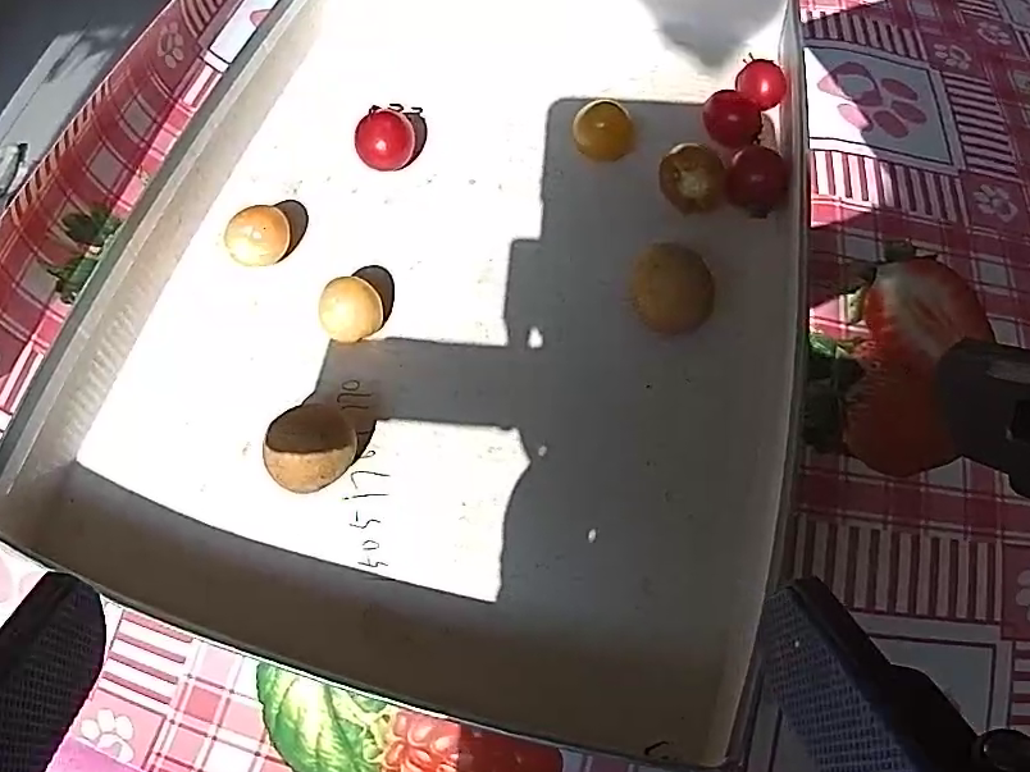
Q: If the red tomato at <757, 81> were slid straight up to the top edge of the photo, would it still be in the left half?
A: no
Q: Suppose a light puff of air blows the red tomato at <757, 81> slightly toward the camera's left. Do the red tomato at <757, 81> and the brown fruit at <309, 446> end up closer together or further apart?
A: closer together
Q: If the photo were flipped upside down, which of the red tomato at <757, 81> or the brown fruit at <309, 446> would end up nearer the bottom edge?
A: the red tomato
